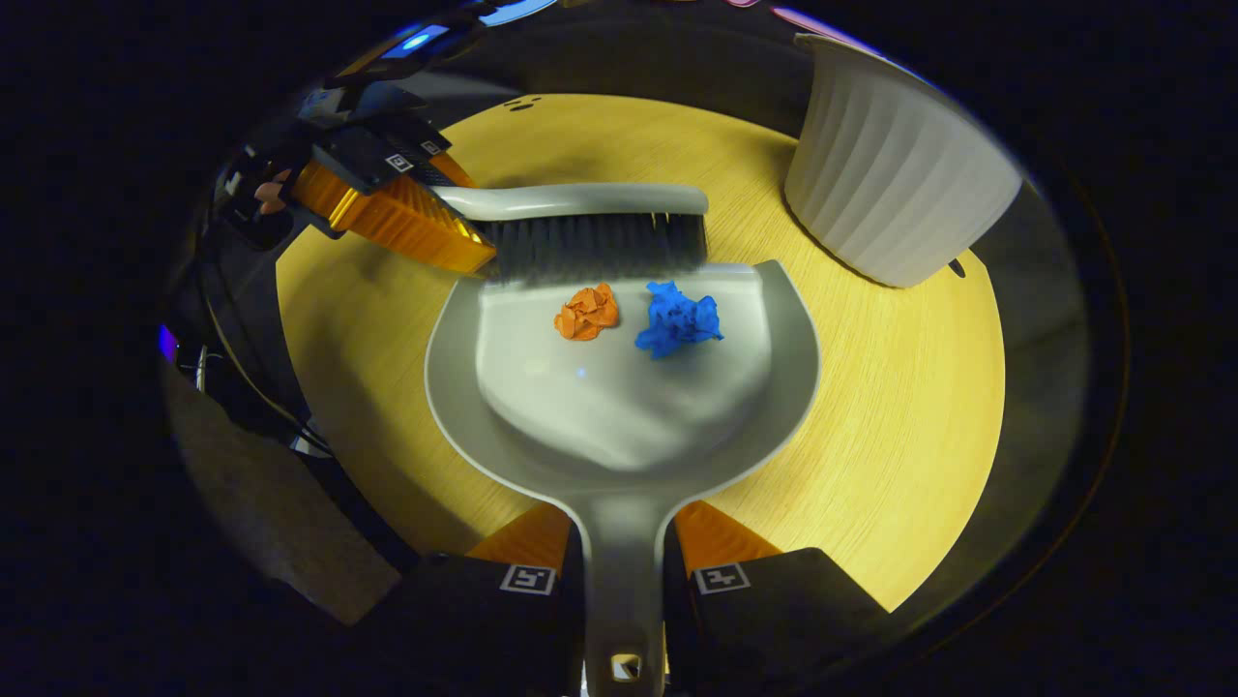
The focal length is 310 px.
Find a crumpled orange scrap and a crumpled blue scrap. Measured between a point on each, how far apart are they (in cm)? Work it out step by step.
Crumpled orange scrap: at (586, 312), depth: about 18.6 cm
Crumpled blue scrap: at (677, 318), depth: about 17.9 cm
Offset across the image: about 5.5 cm
Depth offset = 18.6 - 17.9 = 0.7 cm
Distance = sqrt(offset across the image^2 + depth offset^2) = sqrt(5.5^2 + 0.7^2) = 5.5 cm
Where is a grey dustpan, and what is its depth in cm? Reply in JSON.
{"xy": [619, 407], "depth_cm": 17.7}
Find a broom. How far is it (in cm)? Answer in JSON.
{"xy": [580, 228], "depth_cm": 16.4}
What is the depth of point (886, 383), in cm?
18.9
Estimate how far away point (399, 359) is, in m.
0.212
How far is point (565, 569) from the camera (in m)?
0.073
